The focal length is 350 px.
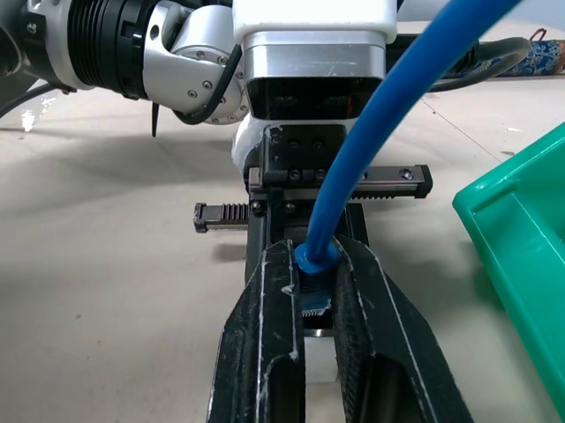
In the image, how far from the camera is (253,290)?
7.1 centimetres

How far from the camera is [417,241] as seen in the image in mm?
188

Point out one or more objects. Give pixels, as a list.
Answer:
- cable [388, 132]

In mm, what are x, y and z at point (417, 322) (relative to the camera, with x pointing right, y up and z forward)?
(26, -21, 64)

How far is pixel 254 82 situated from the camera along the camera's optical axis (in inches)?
4.11

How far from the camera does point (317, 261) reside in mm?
81

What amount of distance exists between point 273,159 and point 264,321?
0.259 ft

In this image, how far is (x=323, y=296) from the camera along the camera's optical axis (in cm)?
8.8

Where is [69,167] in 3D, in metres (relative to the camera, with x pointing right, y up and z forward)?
(-0.146, 0.030, 0.241)

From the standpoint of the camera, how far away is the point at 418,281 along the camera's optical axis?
168mm

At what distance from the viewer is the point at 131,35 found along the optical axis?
0.181 meters

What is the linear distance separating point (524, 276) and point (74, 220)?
0.729 ft

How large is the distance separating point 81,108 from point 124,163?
119 mm

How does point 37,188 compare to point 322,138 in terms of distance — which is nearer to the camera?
point 322,138

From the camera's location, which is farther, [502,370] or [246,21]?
[502,370]

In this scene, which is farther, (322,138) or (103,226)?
(103,226)

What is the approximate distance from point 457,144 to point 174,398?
0.264 m

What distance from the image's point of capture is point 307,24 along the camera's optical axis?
9.7 centimetres
